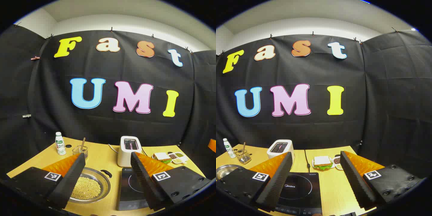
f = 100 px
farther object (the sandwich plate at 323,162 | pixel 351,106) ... pixel 351,106
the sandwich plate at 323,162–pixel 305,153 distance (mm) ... 223
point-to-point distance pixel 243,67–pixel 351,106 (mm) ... 1242
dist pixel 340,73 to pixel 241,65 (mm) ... 1082
